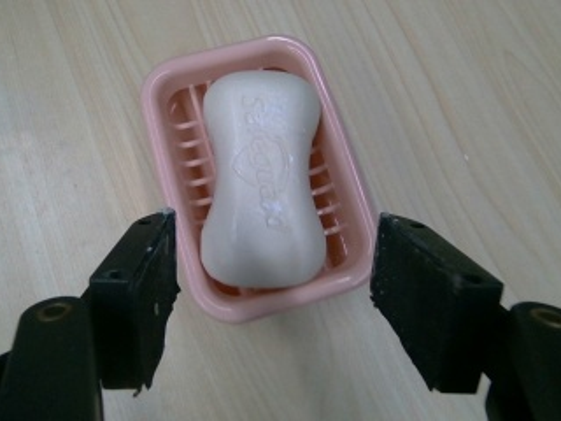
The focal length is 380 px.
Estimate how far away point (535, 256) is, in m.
0.20
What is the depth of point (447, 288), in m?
0.07
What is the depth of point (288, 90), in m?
0.16
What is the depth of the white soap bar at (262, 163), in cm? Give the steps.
True size ≈ 9.0 cm
Edges: (262, 71), (262, 286)
Apparent size = 286 − 71 = 215 px
Distance from the camera = focal length × true size ÷ apparent size = 380 × 9.0 ÷ 215 = 15.9 cm
